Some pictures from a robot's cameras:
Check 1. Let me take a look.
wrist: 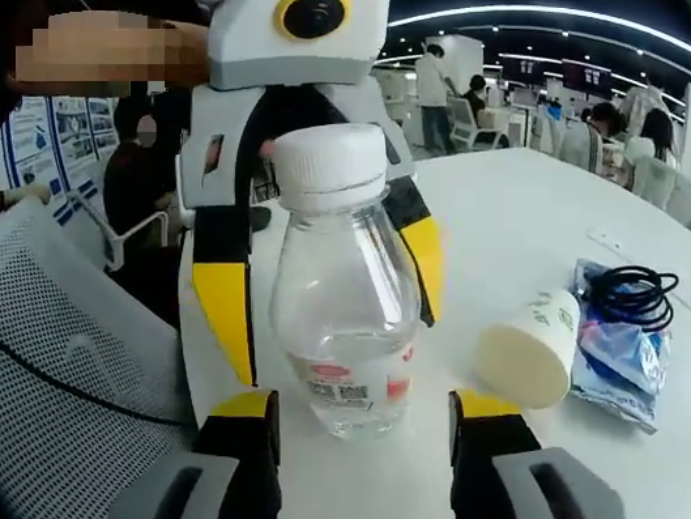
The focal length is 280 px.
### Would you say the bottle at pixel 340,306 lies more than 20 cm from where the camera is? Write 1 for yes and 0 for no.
0

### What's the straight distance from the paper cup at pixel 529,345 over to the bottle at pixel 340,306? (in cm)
13.0 cm.

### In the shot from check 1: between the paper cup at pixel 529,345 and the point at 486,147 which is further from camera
The point at 486,147.

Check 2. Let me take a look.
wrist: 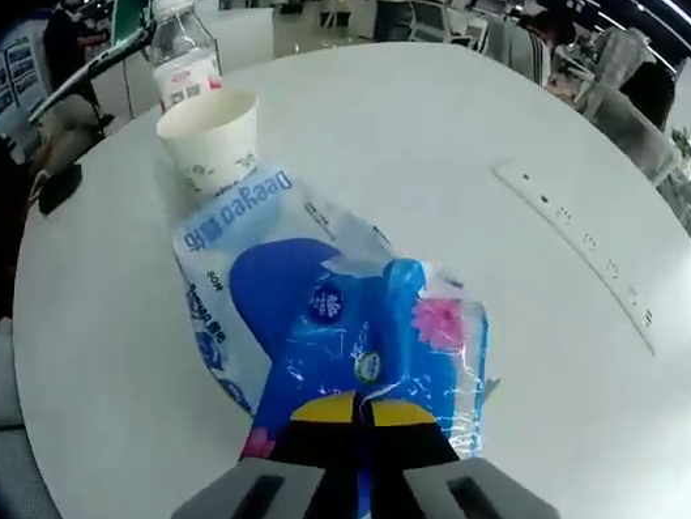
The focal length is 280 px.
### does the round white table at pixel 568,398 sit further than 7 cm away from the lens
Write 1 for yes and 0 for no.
1

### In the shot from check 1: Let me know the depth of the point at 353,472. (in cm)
13.2 cm.

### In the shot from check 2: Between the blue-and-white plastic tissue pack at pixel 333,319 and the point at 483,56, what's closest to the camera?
The blue-and-white plastic tissue pack at pixel 333,319.

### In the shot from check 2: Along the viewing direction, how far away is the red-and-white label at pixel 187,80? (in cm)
14.5 cm.

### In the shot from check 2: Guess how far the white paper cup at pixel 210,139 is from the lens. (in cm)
13.8 cm.

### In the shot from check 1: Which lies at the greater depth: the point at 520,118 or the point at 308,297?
The point at 520,118.

